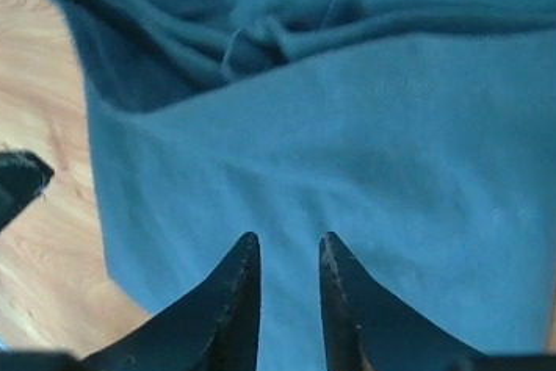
The cloth near (x=345, y=11) lies roughly 0.08 m from the fingertips.
